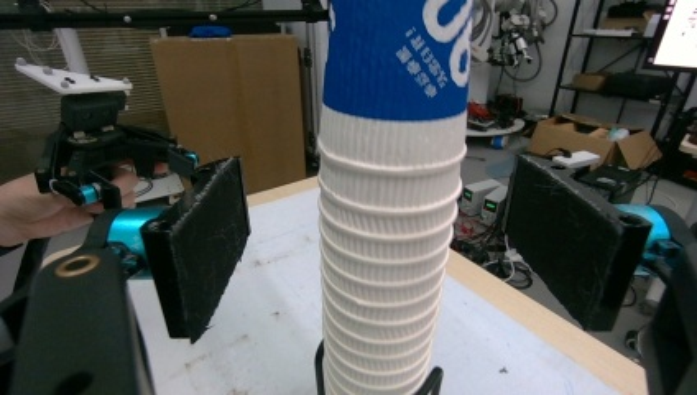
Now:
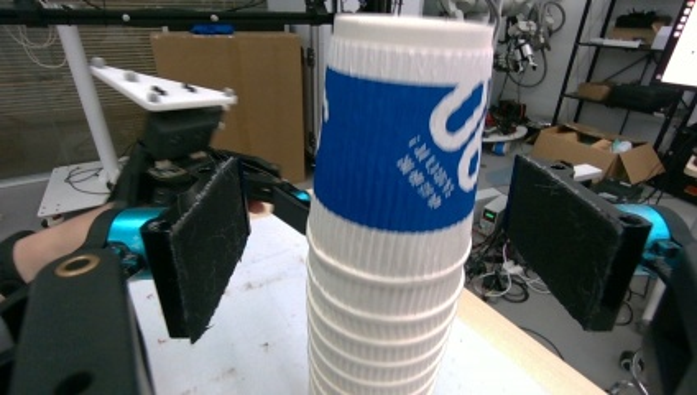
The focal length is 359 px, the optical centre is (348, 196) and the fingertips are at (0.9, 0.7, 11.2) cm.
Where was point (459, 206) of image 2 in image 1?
[452, 100]
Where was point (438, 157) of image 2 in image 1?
[431, 48]
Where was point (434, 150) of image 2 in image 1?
[428, 41]
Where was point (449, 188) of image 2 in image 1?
[443, 79]
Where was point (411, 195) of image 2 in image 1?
[410, 81]
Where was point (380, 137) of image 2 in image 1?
[381, 30]
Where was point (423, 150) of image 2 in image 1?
[418, 41]
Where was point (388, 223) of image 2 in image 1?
[391, 111]
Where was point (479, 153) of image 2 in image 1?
[468, 54]
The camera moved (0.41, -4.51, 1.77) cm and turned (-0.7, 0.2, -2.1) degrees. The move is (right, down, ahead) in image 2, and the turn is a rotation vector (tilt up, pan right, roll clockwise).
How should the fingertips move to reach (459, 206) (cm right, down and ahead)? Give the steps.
Match in image 1: (452, 100)
Lens distortion: small
With the camera's turn undone = (452, 100) rotated by (0.7, -0.2, 2.1) degrees = (455, 99)
Shift in y = 99 − 206 = -107 px
Pixels from centre = 99 − 196 = -97 px
Depth = (focal length × move down − pixels from centre × move ahead) / shift = (359 × (-4.51) − (-97) × 1.77) / (-107) = (-1619.09 − (-171.69)) / (-107) = -1447.4 / (-107) = 13.5 cm
Right of the camera = (x − centre x) × depth / focal length = (459 − 348) × 13.5 / 359 = 4.2 cm
Down from the camera = (y − centre y) × depth / focal length = (206 − 196) × 13.5 / 359 = 0.4 cm
Offset = (right, down, depth) − fingertips = (4.2, 0.4, 13.5) − (0.9, 0.7, 11.2) = (3.3, -0.3, 2.3) cm
Between the fingers? no
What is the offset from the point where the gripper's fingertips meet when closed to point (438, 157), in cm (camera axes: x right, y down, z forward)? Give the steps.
Match in image 1: (431, 48)
Lens distortion: small
With the camera's turn undone = (431, 48) rotated by (0.7, -0.2, 2.1) degrees = (436, 46)
Shift in y = 46 − 157 = -111 px
Pixels from centre = 46 − 196 = -150 px
Depth = (focal length × move down − pixels from centre × move ahead) / shift = (359 × (-4.51) − (-150) × 1.77) / (-111) = (-1619.09 − (-265.5)) / (-111) = -1353.59 / (-111) = 12.2 cm
Right of the camera = (x − centre x) × depth / focal length = (438 − 348) × 12.2 / 359 = 3.1 cm
Down from the camera = (y − centre y) × depth / focal length = (157 − 196) × 12.2 / 359 = -1.3 cm
Offset = (right, down, depth) − fingertips = (3.1, -1.3, 12.2) − (0.9, 0.7, 11.2) = (2.2, -2.0, 1.0) cm
Between the fingers? no
